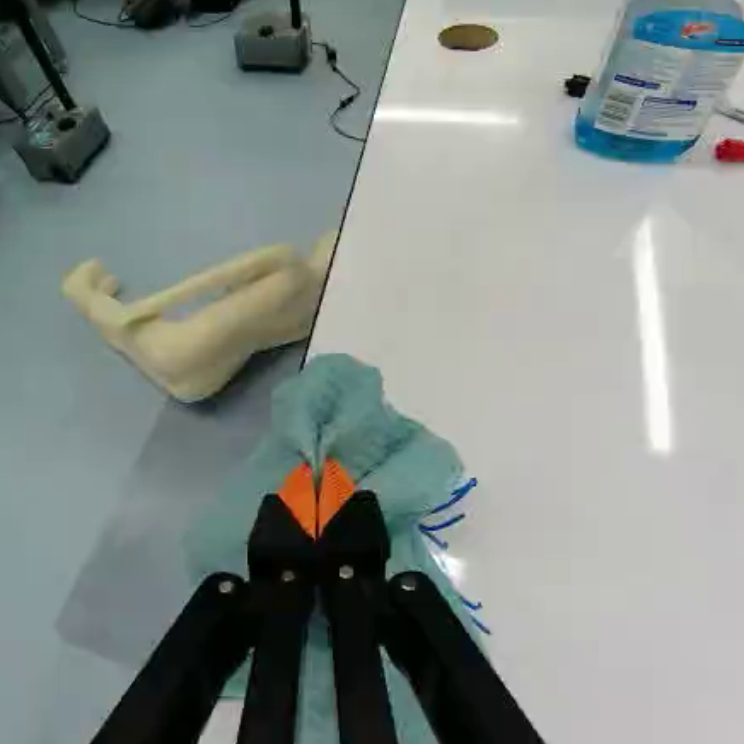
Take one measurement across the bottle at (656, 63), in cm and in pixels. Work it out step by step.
Real size: about 10.2 cm
Endpoints: (611, 44), (724, 92)
Apparent size = sqrt((724 - 611)^2 + (92 - 44)^2) = 123 px
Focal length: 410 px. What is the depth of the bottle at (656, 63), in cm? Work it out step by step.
Depth = focal length * real size / apparent size = 410 * 10.2 / 123 = 34.0 cm
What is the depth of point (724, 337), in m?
0.289
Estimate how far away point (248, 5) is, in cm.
245.8
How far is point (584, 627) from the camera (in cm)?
21.3
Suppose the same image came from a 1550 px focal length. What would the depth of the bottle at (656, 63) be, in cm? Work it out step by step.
Depth = focal length * real size / apparent size = 1550 * 10.2 / 123 = 128.5 cm
